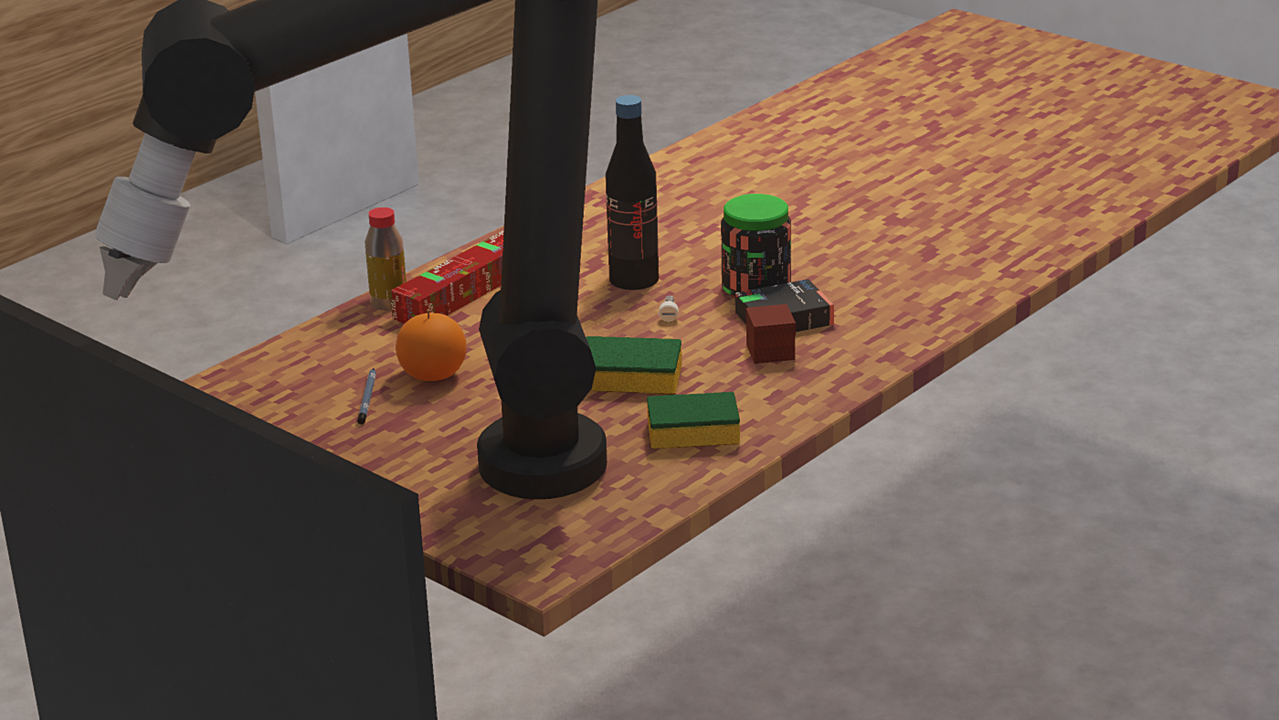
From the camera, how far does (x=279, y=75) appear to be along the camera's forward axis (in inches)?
84.64

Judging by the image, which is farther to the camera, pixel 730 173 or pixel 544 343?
pixel 730 173

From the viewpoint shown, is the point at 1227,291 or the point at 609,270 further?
the point at 1227,291

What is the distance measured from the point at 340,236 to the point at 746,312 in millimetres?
2464

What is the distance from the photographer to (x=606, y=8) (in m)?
6.085

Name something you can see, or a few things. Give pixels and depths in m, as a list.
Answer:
- pen [366,397]: 2.519 m
- box [451,282]: 2.692 m

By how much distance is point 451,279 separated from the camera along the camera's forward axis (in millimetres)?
2700

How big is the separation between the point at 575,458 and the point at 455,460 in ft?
0.476

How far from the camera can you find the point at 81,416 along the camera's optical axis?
7.408 feet

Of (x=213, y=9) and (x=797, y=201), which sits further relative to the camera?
(x=797, y=201)

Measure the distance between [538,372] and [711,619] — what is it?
1440 millimetres

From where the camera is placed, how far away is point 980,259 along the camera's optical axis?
2794 mm

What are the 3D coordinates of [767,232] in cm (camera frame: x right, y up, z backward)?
(14.9, 14.8, -266.8)

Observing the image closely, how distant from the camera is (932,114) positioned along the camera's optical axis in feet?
10.490

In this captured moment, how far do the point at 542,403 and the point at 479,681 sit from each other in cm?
131.0

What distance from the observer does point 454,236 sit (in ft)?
16.120

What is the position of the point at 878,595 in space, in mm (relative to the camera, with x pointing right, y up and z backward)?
(383, -377, -3690)

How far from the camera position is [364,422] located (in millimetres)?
2482
